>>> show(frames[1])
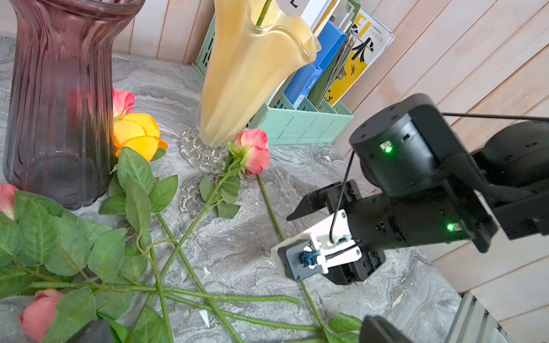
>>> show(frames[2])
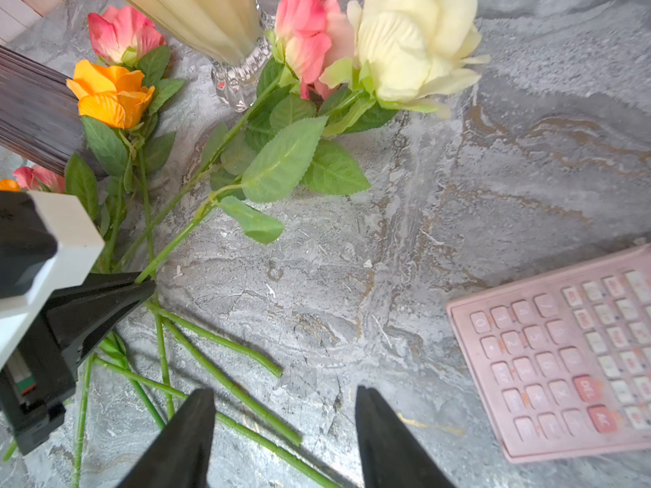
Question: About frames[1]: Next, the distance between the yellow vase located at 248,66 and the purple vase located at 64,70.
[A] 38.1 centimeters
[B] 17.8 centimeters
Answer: [B] 17.8 centimeters

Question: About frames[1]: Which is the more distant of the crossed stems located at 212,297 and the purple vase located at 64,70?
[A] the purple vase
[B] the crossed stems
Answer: [B] the crossed stems

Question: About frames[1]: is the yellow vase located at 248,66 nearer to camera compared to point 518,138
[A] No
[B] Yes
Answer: [A] No

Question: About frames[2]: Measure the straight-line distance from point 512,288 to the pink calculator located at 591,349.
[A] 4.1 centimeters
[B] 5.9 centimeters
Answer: [A] 4.1 centimeters

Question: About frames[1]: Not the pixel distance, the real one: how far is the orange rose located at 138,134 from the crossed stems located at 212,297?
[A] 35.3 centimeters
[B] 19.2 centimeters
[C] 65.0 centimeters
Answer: [B] 19.2 centimeters

